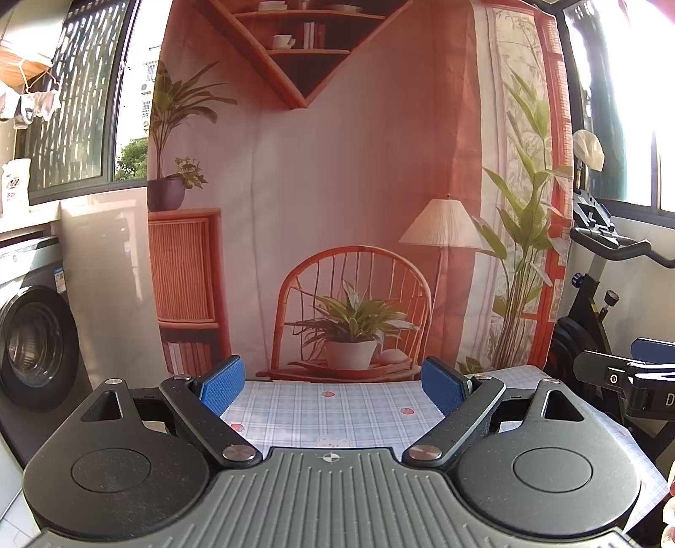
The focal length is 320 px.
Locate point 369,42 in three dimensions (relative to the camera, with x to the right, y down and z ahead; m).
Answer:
(0.097, -0.609, 0.617)

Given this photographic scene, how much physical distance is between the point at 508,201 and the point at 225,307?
2.690ft

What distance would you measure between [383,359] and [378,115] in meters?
0.644

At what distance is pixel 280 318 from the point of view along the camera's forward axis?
2.617ft

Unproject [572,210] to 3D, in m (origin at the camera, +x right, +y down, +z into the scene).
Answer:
(0.791, -0.243, 0.790)

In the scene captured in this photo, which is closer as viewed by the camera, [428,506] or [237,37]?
[428,506]

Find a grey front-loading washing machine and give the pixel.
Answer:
(34,337)

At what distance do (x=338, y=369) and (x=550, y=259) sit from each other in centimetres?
74.4

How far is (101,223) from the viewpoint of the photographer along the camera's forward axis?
102.1 centimetres

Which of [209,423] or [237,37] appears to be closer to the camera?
[209,423]

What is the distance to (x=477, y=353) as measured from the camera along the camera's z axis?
89.5 centimetres

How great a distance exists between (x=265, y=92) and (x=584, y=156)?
4.469 feet

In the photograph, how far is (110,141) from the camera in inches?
40.36

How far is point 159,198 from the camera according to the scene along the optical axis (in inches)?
26.89

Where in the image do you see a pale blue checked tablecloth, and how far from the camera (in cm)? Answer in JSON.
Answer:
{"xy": [338, 415], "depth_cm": 62.4}

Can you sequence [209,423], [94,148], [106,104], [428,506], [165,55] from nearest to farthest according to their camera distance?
[428,506] < [209,423] < [165,55] < [106,104] < [94,148]

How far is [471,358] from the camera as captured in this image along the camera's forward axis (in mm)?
898

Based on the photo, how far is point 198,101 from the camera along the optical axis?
62.9 centimetres

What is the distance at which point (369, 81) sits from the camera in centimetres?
65.0
